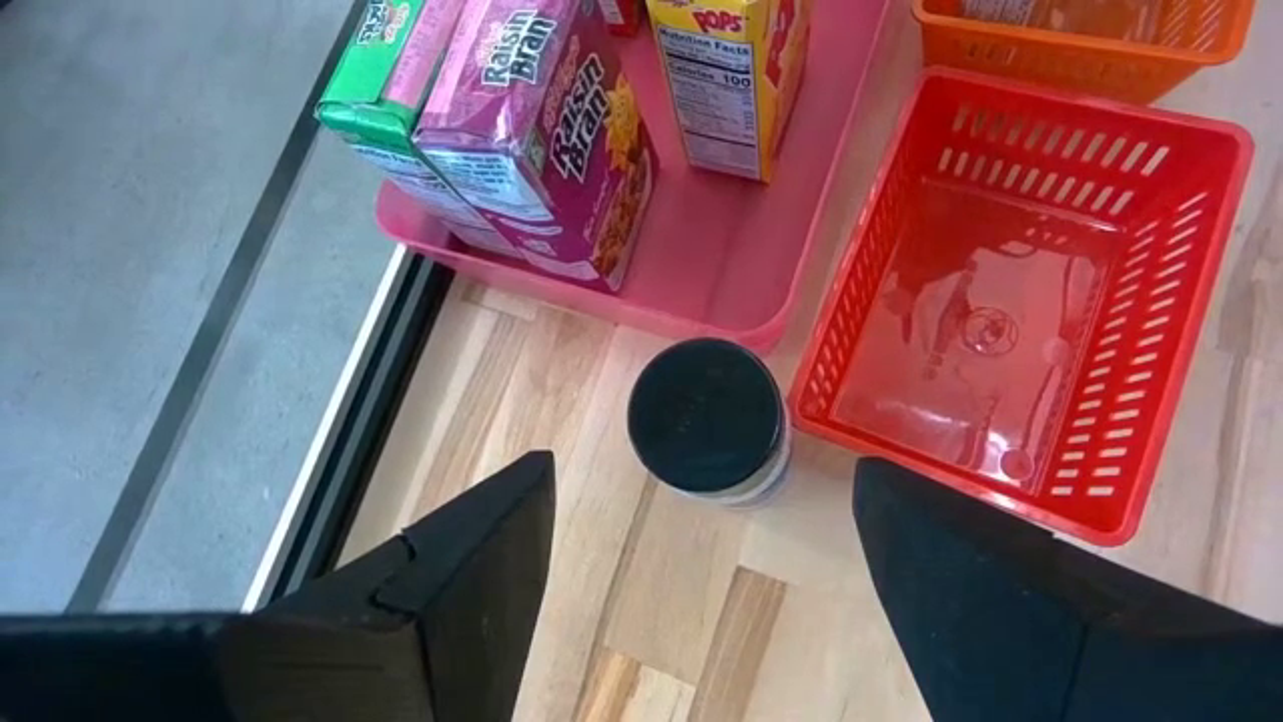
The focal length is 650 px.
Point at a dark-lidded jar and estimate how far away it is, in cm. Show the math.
Position in the image: (706, 420)
Edges: (708, 339), (708, 500)
Apparent span = 500 - 339 = 161 px
Physical span ~ 4.5 cm
Distance = focal length * physical span / apparent span = 650 * 4.5 / 161 = 18.2 cm
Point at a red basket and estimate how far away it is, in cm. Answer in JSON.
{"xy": [1123, 323], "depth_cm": 24.6}
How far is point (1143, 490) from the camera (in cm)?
20.1
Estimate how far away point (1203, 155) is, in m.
0.228
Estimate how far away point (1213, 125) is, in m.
0.221
